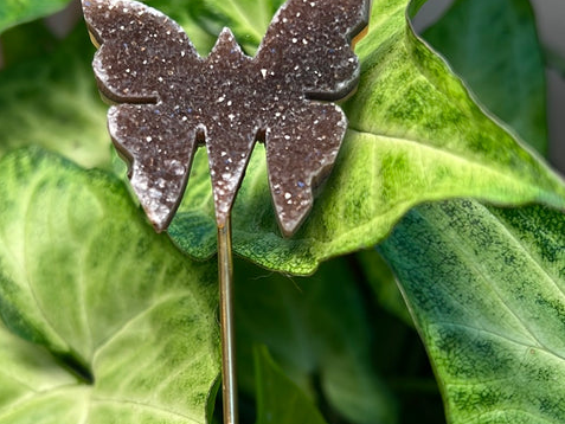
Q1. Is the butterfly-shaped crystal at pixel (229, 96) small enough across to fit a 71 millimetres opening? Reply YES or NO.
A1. YES.

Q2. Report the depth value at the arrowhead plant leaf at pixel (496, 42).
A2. Around 29.3 centimetres.

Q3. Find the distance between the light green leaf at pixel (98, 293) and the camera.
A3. Somewhere near 23.8 centimetres.

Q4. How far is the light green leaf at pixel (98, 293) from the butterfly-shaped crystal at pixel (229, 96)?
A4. Approximately 5.3 centimetres.

